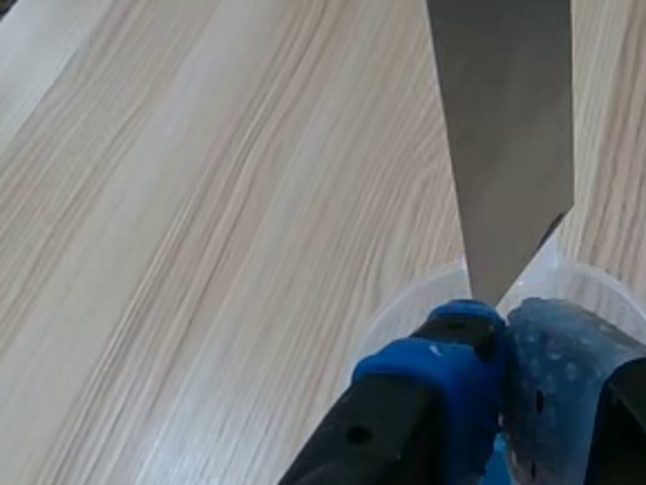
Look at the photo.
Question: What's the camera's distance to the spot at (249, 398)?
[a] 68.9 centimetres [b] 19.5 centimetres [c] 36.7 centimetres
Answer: c

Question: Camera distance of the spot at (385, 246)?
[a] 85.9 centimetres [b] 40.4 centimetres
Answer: b

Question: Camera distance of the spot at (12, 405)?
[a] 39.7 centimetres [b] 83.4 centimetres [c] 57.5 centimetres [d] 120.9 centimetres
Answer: a

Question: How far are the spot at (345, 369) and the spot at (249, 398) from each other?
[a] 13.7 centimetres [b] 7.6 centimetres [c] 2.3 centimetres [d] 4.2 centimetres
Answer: d

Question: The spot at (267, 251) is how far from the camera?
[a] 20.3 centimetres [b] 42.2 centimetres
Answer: b

